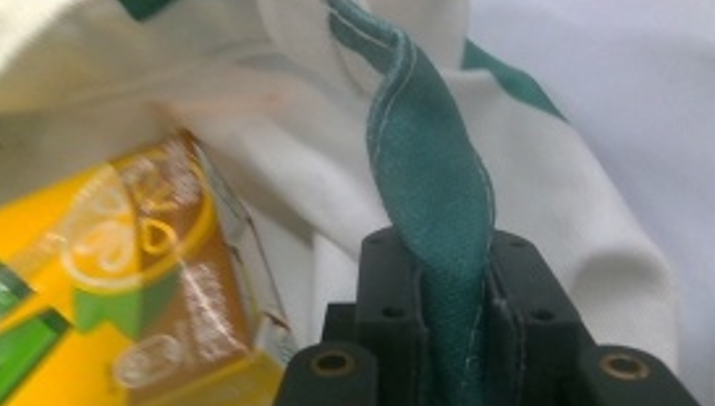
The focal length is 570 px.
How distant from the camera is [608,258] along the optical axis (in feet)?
0.293

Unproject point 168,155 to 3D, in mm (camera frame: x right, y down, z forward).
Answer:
(-36, -9, 114)

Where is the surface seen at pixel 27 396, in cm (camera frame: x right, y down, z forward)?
(-6.0, 3.6, 10.5)

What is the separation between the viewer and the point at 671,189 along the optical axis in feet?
0.463

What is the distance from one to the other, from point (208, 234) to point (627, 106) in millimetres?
119

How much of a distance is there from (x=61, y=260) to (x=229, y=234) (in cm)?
3.6

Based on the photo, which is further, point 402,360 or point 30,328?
point 30,328

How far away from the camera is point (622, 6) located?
0.588ft

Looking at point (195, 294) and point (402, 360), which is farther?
point (195, 294)

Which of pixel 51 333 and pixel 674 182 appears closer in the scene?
pixel 51 333

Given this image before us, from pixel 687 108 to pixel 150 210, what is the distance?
0.140 metres

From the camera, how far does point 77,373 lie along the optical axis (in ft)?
0.344

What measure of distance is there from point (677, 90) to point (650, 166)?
1.09 inches

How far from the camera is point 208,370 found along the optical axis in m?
0.099

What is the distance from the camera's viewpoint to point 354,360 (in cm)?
6.7

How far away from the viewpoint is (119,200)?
0.126 metres

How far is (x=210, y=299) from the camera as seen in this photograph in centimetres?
10.6

